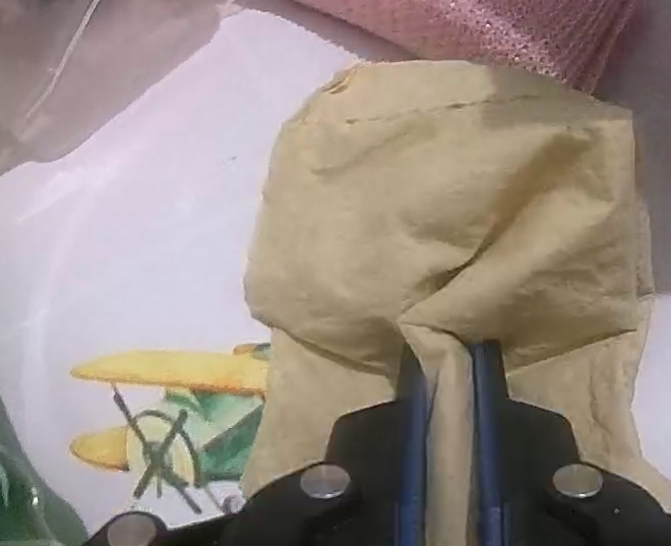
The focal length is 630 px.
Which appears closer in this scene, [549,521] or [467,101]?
[549,521]

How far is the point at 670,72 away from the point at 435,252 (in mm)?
123

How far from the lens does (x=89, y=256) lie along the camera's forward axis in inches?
5.94

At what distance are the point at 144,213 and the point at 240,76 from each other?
5.0 centimetres

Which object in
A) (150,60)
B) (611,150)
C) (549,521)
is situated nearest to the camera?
(549,521)

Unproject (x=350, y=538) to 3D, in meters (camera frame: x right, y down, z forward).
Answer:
(0.001, 0.033, 0.072)

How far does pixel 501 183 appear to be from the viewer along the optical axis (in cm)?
11.0

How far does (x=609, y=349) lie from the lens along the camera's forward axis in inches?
4.52

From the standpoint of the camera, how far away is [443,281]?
11.5cm

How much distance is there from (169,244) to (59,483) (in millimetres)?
64

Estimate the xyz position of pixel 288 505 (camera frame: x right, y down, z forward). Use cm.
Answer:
(-0.7, 2.9, 7.3)

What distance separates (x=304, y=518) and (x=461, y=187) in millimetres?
67

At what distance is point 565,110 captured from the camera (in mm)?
113

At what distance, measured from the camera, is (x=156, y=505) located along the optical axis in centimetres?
12.6

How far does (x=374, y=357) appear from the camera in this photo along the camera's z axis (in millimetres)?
124

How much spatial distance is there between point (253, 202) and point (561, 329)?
3.23 inches

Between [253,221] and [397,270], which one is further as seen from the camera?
[253,221]

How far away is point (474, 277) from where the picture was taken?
11.1 cm

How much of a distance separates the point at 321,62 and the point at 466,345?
10.2 centimetres

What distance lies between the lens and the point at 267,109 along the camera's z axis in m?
0.17

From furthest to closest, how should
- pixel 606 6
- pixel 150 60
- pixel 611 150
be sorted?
pixel 150 60 > pixel 606 6 > pixel 611 150

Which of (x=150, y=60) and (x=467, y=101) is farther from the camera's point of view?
(x=150, y=60)

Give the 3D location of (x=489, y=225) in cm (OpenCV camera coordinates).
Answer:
(2.8, -0.9, 11.2)
